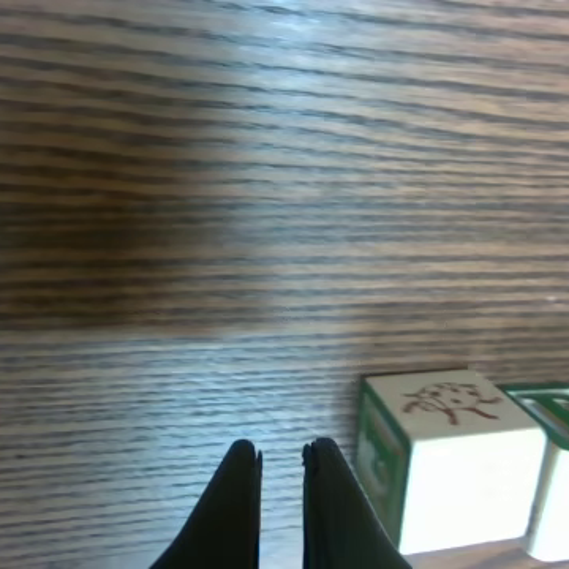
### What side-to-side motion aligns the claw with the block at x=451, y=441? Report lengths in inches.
right: 1.5

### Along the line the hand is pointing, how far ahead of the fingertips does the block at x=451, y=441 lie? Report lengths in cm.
1.0

